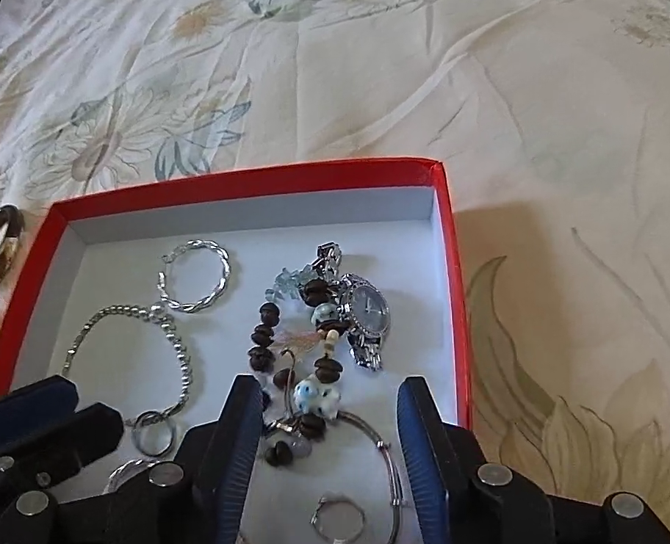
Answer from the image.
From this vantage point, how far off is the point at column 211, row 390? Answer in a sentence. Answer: Relative to the camera, the point at column 211, row 390 sits at a depth of 18.5 cm.
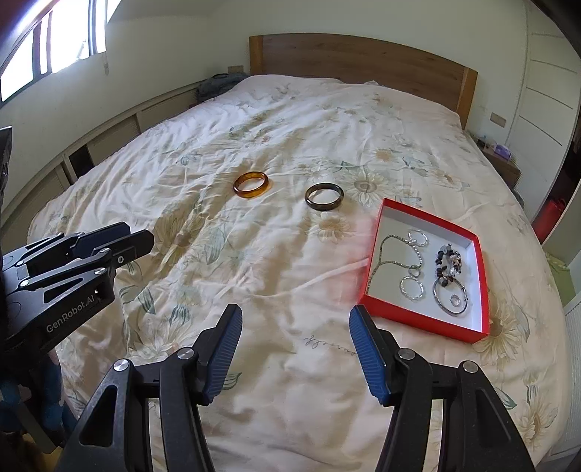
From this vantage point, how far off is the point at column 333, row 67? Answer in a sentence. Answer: Relative to the camera, the point at column 333, row 67 sits at a depth of 144.4 cm.
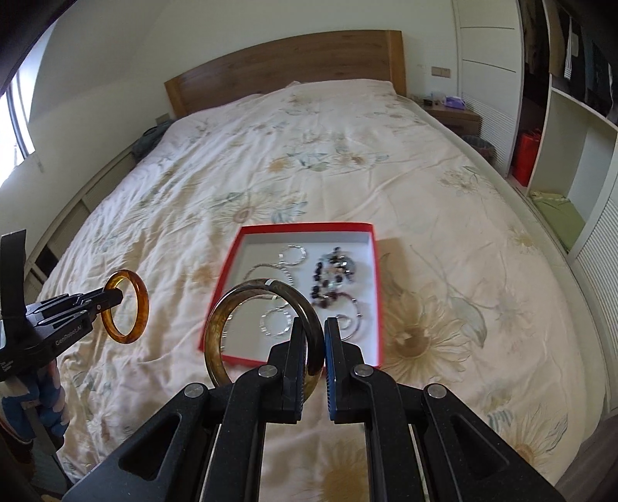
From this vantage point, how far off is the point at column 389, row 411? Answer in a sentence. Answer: Relative to the camera, the point at column 389, row 411 sits at a depth of 5.3 cm.
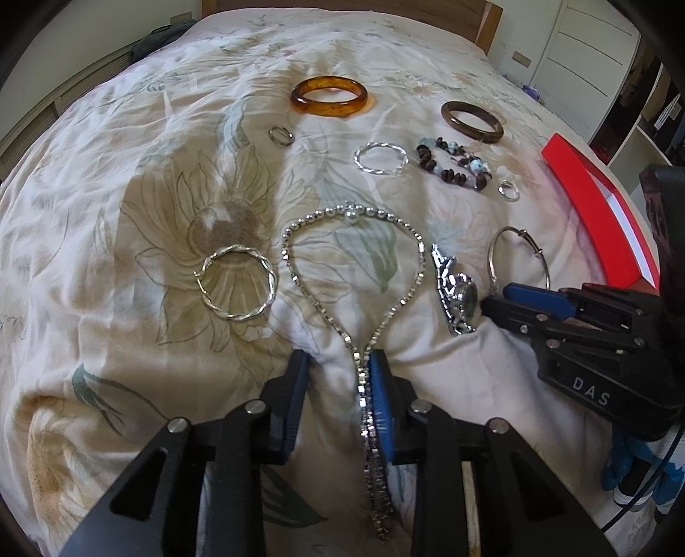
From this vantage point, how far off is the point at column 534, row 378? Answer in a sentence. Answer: Relative to the camera, the point at column 534, row 378 sits at a depth of 11.1 cm.
